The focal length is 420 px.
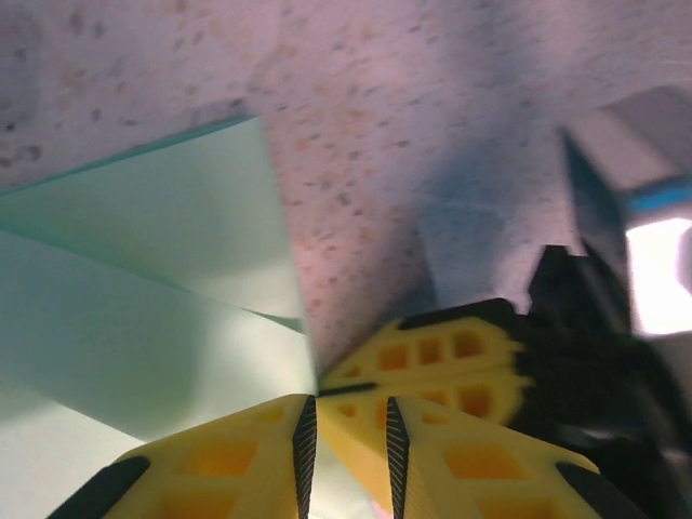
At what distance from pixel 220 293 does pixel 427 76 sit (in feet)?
0.295

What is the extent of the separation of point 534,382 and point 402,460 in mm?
56

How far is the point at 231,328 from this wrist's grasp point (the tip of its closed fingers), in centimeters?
3.9

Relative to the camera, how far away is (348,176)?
12.1 cm

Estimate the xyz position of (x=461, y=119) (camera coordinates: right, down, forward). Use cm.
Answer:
(4.0, -4.9, 14.7)

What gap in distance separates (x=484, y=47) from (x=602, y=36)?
3.97 inches

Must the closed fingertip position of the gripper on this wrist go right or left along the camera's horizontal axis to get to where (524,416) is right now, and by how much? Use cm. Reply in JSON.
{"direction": "right", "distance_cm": 4.4}

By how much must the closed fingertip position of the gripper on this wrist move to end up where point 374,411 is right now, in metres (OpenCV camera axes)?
(0.007, 0.010, 0.029)

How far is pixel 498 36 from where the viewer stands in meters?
0.147

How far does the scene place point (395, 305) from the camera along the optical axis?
0.156m

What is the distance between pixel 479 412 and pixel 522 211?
117 millimetres

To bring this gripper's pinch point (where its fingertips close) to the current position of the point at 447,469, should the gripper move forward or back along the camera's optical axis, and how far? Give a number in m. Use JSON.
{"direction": "back", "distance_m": 0.033}

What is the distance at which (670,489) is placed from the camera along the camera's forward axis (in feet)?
0.316

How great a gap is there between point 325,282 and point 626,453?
0.292 ft

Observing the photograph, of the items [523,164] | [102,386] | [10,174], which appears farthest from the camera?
[523,164]

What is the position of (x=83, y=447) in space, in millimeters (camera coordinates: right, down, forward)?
(-59, 43, 94)

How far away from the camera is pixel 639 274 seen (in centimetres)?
8.0

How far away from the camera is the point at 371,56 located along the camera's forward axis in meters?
0.113

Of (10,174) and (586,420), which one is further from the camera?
(586,420)

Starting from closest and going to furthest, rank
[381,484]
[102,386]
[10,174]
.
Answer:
1. [10,174]
2. [102,386]
3. [381,484]

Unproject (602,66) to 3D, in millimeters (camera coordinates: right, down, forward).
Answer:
(130, -98, 211)

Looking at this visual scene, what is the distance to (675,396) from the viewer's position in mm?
104

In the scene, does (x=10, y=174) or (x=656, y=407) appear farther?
(x=656, y=407)

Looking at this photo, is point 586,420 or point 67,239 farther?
point 586,420

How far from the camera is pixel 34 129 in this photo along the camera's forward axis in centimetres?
7.1

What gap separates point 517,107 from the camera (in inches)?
6.68

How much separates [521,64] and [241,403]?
0.159 metres
